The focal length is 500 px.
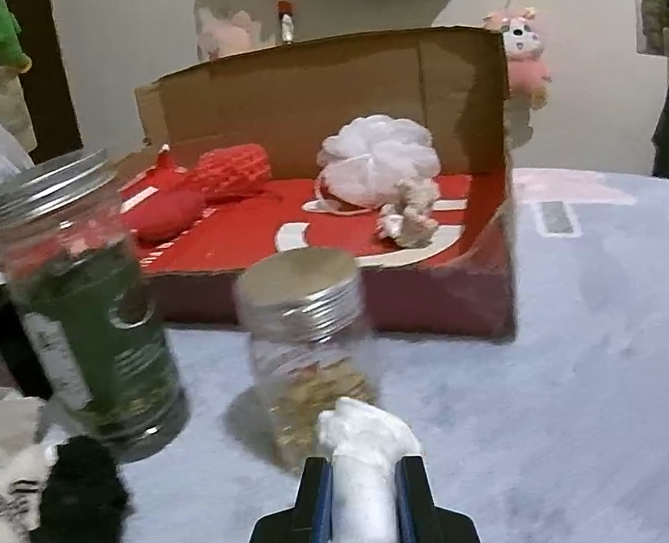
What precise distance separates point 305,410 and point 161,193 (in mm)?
391

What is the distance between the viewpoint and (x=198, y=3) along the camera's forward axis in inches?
50.36

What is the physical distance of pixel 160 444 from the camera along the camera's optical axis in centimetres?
19.9

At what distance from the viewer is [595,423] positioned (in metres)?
0.172

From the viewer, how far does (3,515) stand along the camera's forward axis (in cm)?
15.6

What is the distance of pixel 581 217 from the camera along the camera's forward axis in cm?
34.3

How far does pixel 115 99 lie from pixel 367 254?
4.954 ft

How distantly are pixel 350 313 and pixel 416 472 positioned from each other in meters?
0.059

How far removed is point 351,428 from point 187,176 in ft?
1.458

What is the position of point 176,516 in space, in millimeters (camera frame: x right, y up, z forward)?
(-61, -90, 165)

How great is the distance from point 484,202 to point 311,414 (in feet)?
0.865

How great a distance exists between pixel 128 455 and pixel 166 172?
38.6 centimetres

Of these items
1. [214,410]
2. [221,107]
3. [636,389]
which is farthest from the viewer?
[221,107]

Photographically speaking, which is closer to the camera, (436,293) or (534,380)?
(534,380)

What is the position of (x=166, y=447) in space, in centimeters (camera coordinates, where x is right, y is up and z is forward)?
(-7.5, -7.4, 19.9)

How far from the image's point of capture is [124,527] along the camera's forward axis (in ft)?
0.533

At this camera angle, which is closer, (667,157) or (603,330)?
(603,330)

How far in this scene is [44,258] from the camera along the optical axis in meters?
0.157

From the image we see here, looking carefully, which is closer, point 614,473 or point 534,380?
point 614,473

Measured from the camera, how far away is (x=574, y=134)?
3.880ft

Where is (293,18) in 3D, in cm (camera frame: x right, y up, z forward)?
(-11.7, 69.9, 124.3)

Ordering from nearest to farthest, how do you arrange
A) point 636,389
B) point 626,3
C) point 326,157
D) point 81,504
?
point 81,504 < point 636,389 < point 326,157 < point 626,3

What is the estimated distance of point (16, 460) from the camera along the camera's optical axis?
0.187 meters
